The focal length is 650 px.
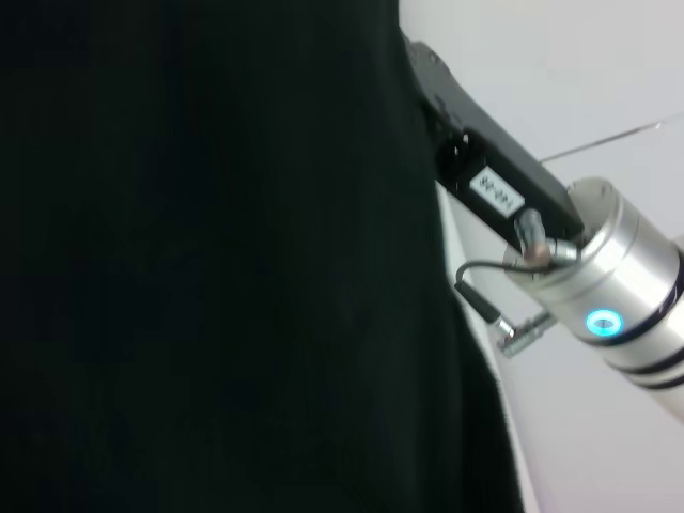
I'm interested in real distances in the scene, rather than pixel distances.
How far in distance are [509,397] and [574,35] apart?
36.4 cm

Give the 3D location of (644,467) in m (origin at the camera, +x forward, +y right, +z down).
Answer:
(0.643, 0.303, 0.203)

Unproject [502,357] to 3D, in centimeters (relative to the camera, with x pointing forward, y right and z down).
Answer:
(68.1, 17.5, 10.1)

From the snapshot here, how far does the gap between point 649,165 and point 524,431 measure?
0.954 feet

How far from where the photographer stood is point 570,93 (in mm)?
631

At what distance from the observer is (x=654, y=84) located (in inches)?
23.70

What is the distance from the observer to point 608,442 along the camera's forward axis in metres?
0.653

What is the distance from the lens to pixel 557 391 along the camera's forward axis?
2.183 ft

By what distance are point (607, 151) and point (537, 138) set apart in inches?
2.59

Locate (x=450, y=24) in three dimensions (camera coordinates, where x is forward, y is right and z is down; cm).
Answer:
(67.0, 11.8, -24.1)

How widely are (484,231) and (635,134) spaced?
0.544ft

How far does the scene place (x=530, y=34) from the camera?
0.640m

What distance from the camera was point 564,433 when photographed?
66.7 cm

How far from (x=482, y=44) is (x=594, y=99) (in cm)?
12.3

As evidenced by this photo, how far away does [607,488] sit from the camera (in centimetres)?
65.8

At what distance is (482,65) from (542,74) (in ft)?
0.195

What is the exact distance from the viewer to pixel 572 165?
637mm

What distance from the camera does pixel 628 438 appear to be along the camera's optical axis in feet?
2.116
